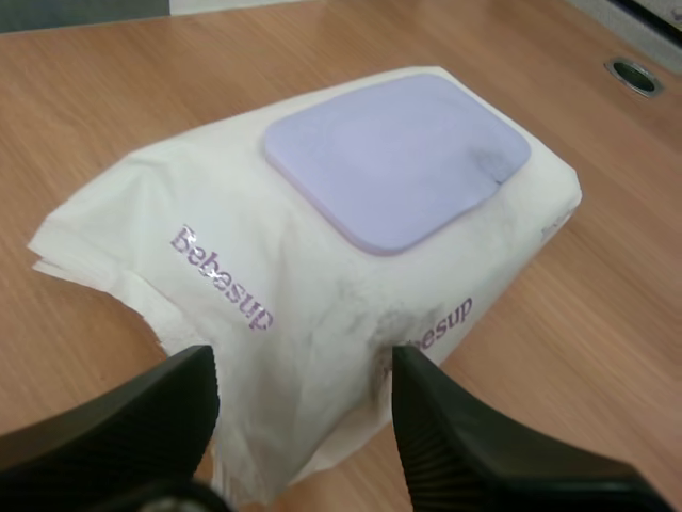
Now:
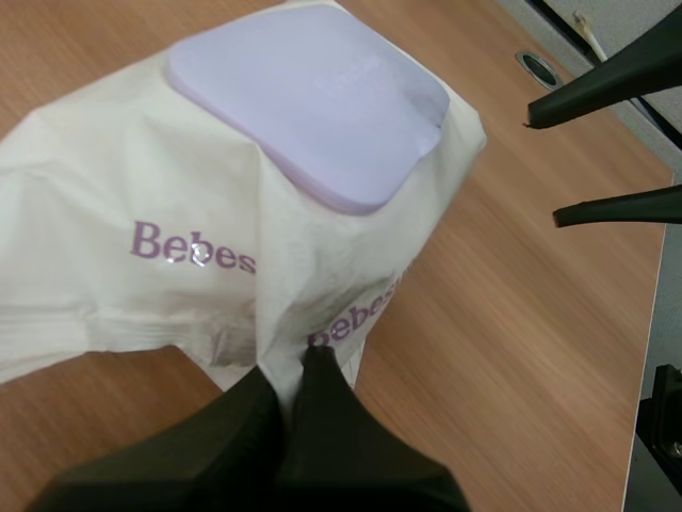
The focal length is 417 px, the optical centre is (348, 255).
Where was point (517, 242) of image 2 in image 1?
[607, 269]
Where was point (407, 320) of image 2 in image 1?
[487, 353]
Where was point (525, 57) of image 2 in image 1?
[616, 64]
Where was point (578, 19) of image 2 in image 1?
[678, 17]
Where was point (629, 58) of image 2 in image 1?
moved
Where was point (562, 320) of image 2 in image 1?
[663, 352]
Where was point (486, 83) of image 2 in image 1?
[570, 101]
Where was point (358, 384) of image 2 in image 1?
hidden
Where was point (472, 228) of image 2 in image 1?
[555, 257]
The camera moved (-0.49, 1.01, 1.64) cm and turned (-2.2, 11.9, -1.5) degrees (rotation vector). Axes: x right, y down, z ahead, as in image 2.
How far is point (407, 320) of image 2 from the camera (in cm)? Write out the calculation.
Match in image 1: (487, 353)
Lens distortion: small
Without the rotation = (487, 353) rotated by (2.2, -11.9, 1.5) degrees = (393, 335)
Parallax in y = 335 - 320 = 15 px
Pixels from centre = 335 - 255 = 80 px
Depth = (focal length * move down - pixels from centre * move ahead) / parallax = (417 * 1.01 - 80 * 1.64) / 15 = (421.17 - 131.2) / 15 = 289.97 / 15 = 19.3 cm
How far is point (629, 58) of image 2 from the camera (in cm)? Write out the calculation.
Match in image 1: it moved, so can't triangulate
Estimated depth ~ 13.3 cm
